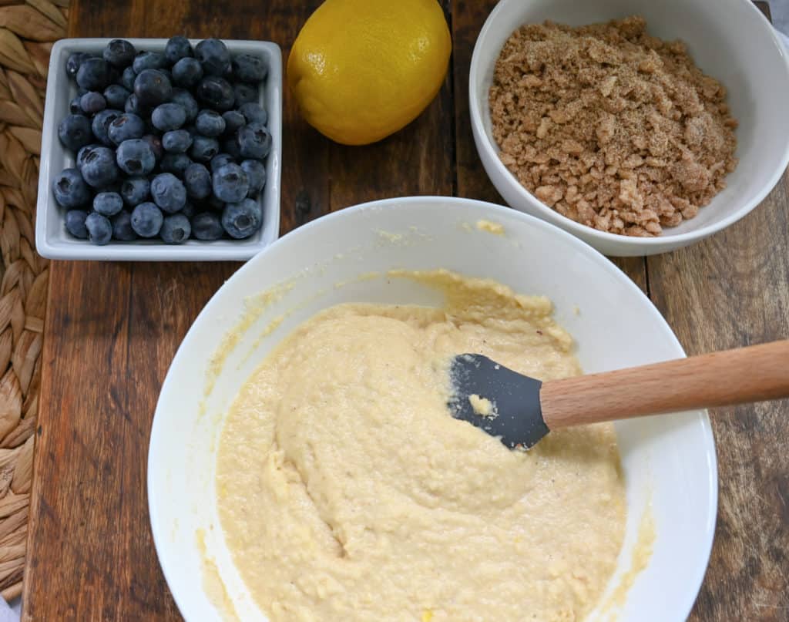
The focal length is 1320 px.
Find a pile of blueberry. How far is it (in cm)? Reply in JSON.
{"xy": [164, 143], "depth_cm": 55.8}
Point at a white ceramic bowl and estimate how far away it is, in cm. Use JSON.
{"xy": [149, 250], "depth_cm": 56.1}
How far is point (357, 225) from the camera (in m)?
0.565
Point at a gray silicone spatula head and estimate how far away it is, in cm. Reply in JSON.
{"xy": [497, 400], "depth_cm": 55.6}
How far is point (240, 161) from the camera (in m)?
0.574
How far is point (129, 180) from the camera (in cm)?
56.0
